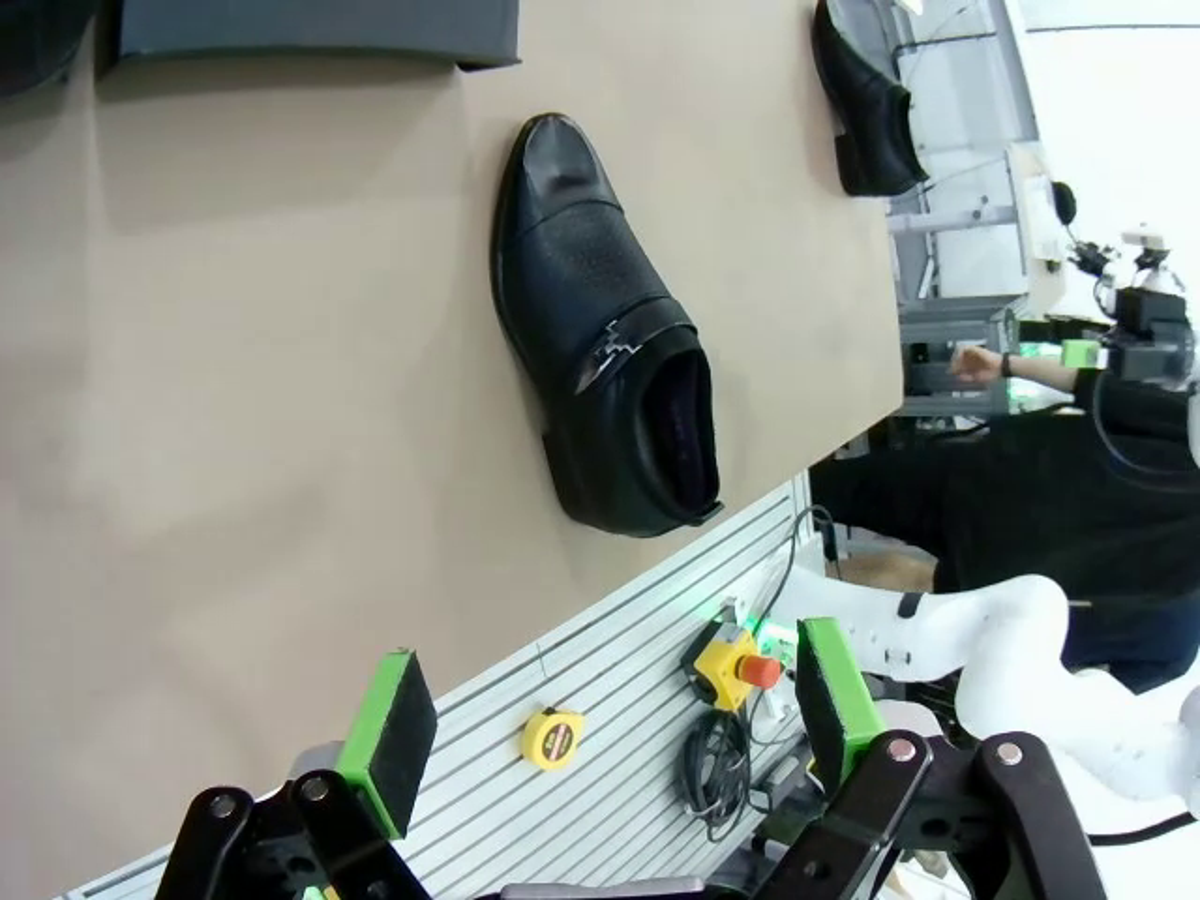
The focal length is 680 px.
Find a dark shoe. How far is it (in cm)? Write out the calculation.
Position in the image: (614, 360)
Edges: (519, 353), (673, 301)
Size in pixels = sqrt((673 - 519)^2 + (353 - 301)^2) = 163 px
Actual size: about 9.9 cm
Distance = focal length * actual size / size in pixels = 680 * 9.9 / 163 = 41.3 cm
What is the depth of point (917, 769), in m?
0.086
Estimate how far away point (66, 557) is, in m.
0.239
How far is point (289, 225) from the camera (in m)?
0.309
